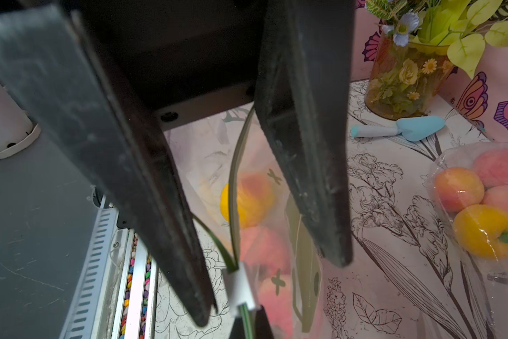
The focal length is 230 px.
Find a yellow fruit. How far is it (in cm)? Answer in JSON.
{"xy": [481, 223], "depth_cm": 33.0}
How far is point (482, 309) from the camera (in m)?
0.322
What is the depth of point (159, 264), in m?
0.062
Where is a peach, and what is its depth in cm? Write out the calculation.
Position in the image: (459, 186)
Edges: (450, 168), (466, 206)
Size in pixels = √((466 - 450)² + (206 - 168)²) = 41 px
Physical size ≈ 6.3 cm
Depth = focal length × physical size / size in pixels = 230 × 6.3 / 41 = 35.3 cm
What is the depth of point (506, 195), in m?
0.354
